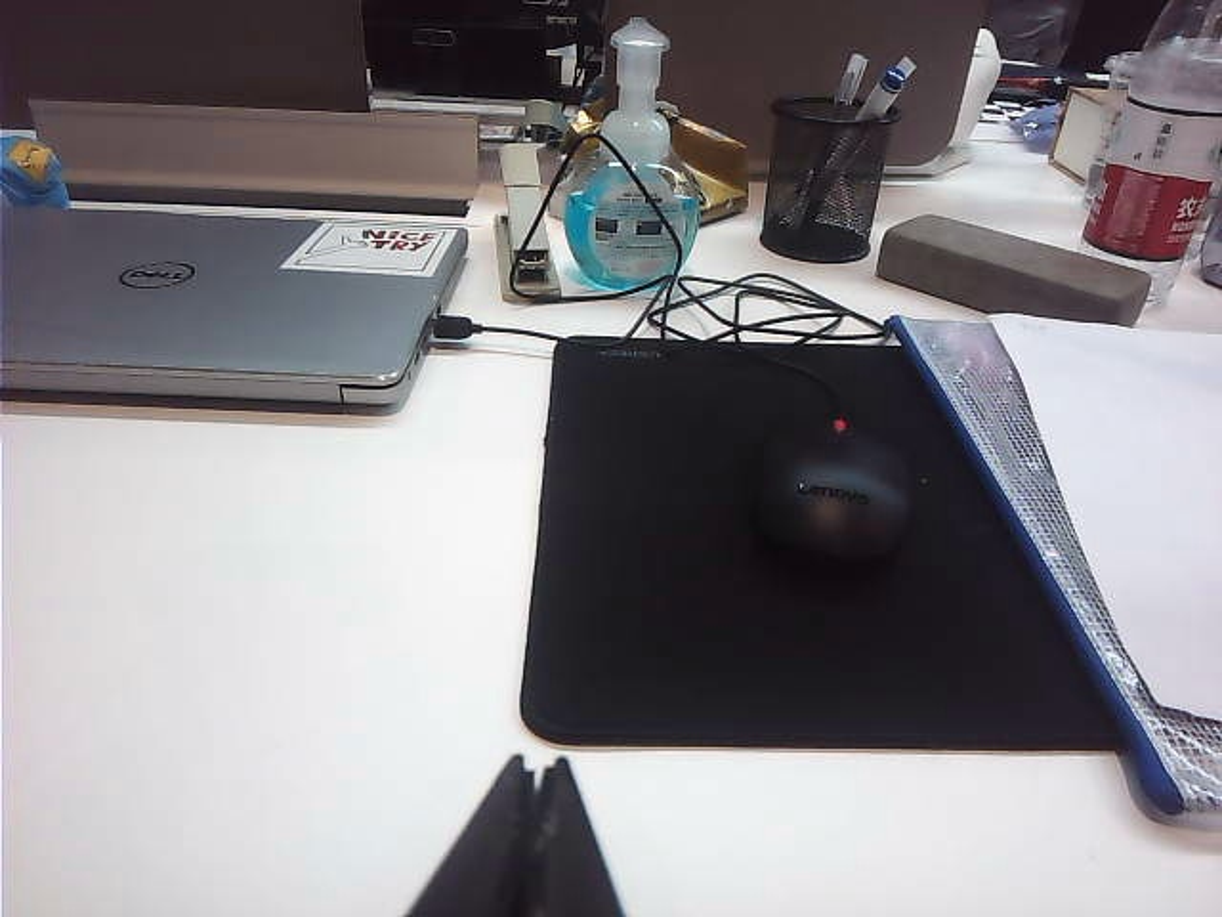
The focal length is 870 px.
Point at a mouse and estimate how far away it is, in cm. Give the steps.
Location: (833, 488)
Endpoints: (755, 490), (909, 490)
Size in pixels = 909 - 755 = 154 px
Real size ≈ 6.0 cm
Depth = focal length * real size / size in pixels = 870 * 6.0 / 154 = 33.9 cm
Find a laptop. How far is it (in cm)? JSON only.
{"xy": [128, 304], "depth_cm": 46.9}
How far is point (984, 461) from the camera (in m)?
0.388
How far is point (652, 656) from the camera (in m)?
0.298
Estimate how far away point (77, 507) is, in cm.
35.5
